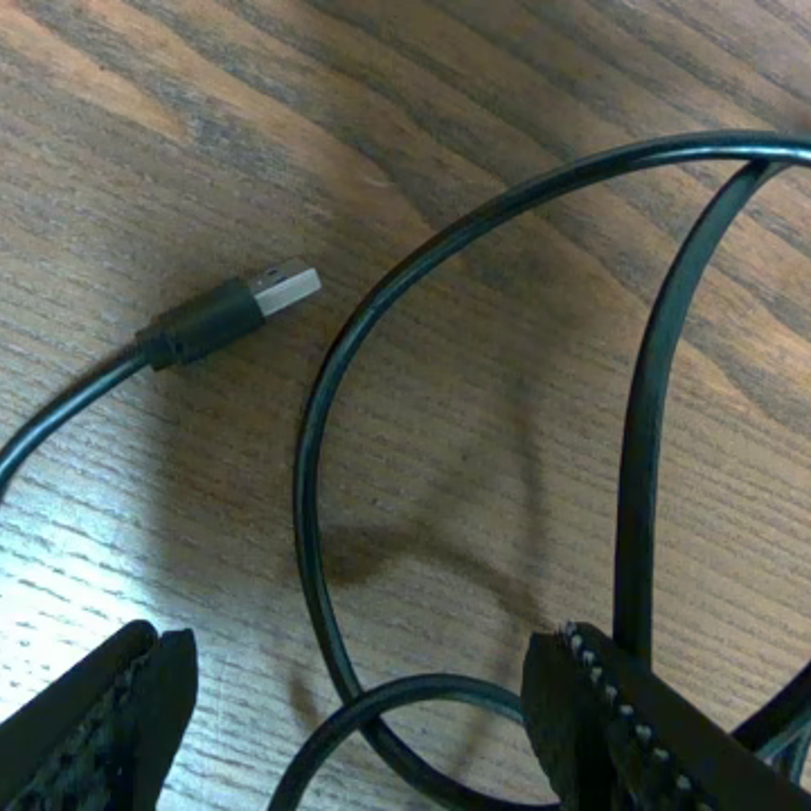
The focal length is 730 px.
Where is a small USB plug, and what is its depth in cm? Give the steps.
Pixel: (235, 307)
Edges: (150, 351), (315, 269)
Size in the image = √((315 - 150)² + (351 - 269)²) = 184 px
True size ≈ 3.6 cm
Distance from the camera = focal length · true size / size in the image = 730 · 3.6 / 184 = 14.3 cm
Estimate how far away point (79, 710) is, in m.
0.069
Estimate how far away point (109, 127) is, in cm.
14.0
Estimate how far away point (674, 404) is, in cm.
16.3
